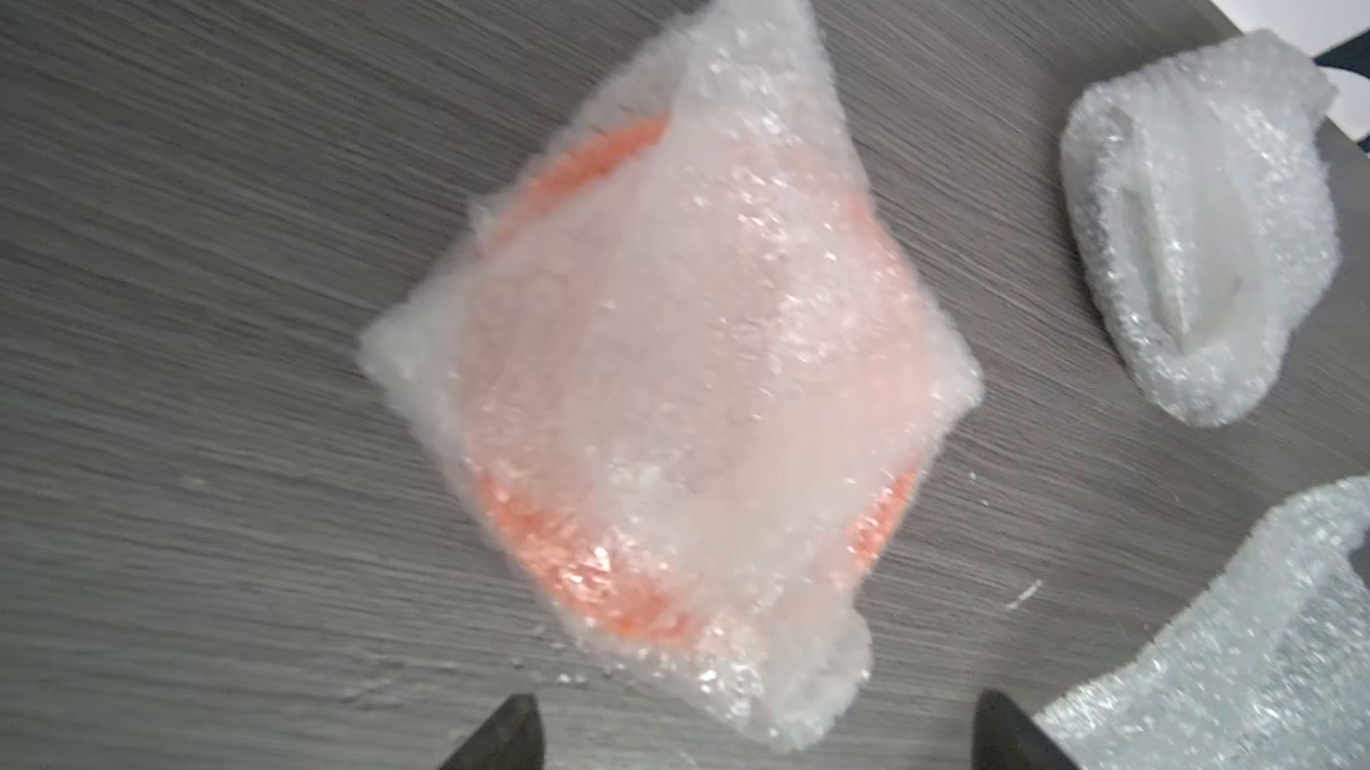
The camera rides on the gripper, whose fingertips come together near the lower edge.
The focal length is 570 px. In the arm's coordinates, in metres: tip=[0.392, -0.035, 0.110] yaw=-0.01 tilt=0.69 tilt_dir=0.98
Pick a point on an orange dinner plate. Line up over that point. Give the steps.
Orange dinner plate: pixel (620, 596)
Where the gripper would land: (646, 643)
Error right in the image ≈ -0.006 m
Error up in the image ≈ 0.011 m
Image right, in the arm's axes = (cos(yaw), sin(yaw)) = (cos(-0.01), sin(-0.01)) = (1.000, -0.010)
Image up, in the arm's axes = (-sin(yaw), cos(yaw)) = (0.010, 1.000)
Move = error right × image right + error up × image up = -0.006 × (1.000, -0.010) + 0.011 × (0.010, 1.000) = (-0.006, 0.011) m
Goal = tip + move = (0.392, -0.035) + (-0.006, 0.011) = (0.386, -0.024) m
Length of the move = √((-0.006)² + 0.011²) = 0.013 m
Lined up before the move (within 0.02 m)? 0.013 < 0.02, so yes
